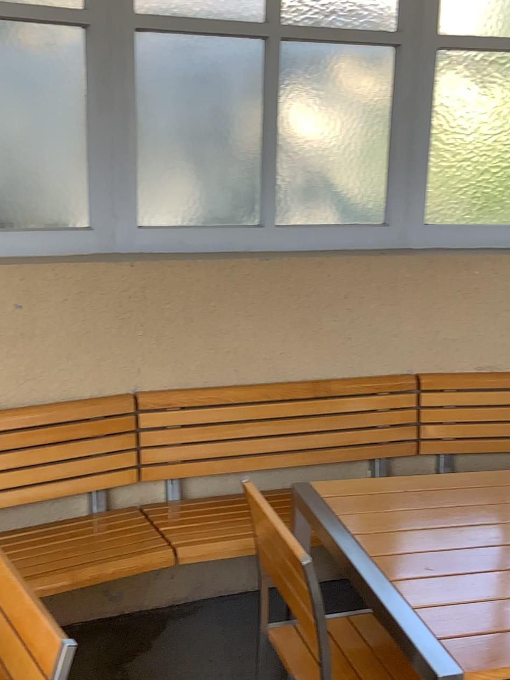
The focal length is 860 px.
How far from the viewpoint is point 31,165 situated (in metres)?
2.81

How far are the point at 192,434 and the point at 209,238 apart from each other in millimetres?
687

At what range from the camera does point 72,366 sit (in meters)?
2.84

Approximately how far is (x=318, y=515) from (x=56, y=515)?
1.06 metres

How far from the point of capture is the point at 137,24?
2.82m

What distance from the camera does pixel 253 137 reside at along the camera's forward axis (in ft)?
10.1

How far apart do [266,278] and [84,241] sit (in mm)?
640

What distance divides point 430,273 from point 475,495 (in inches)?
43.4

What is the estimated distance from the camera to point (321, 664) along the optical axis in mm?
1973

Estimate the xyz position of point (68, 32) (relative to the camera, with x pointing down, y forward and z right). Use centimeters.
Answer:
(-100, 277, -61)

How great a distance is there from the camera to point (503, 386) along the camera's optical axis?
3297mm

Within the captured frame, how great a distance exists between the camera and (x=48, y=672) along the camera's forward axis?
143cm

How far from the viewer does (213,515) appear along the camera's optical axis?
2888mm

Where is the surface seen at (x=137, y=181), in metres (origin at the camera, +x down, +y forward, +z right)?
(-0.55, 2.94, -0.41)

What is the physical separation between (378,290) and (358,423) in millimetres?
495

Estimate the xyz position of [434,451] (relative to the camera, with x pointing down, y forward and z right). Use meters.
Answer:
(0.42, 3.26, 0.68)

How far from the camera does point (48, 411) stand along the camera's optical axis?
275 centimetres

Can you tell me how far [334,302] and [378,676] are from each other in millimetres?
1458
